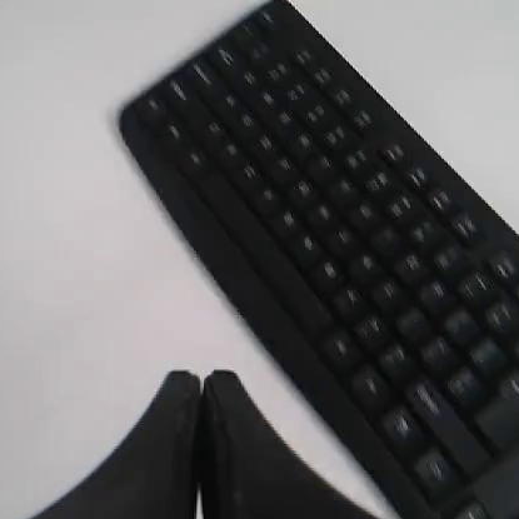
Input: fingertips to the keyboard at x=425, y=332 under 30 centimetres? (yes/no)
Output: yes
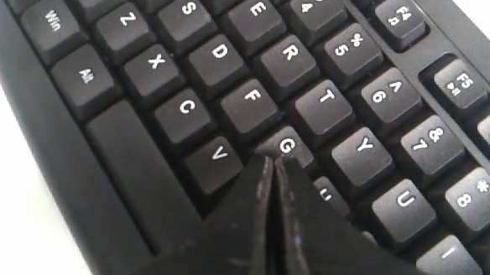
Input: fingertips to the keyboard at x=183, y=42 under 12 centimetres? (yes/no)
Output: yes
